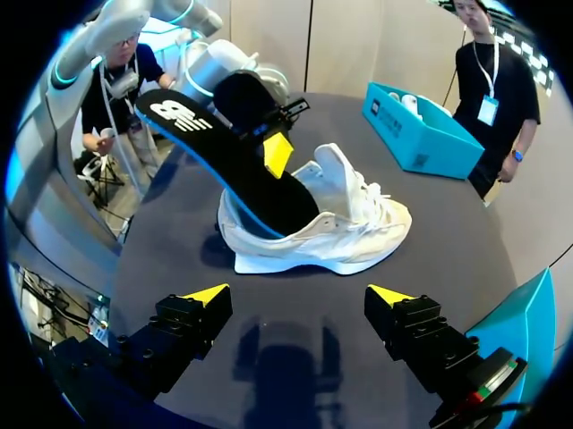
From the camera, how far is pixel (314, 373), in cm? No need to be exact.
18 centimetres.
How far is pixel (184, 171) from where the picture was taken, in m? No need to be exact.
0.38 metres.
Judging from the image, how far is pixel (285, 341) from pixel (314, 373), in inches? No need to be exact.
Approximately 2 inches.
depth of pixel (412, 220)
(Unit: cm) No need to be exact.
It's roughly 33 centimetres from the lens.
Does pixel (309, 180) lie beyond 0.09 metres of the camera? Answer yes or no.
yes
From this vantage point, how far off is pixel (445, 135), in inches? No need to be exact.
About 13 inches.
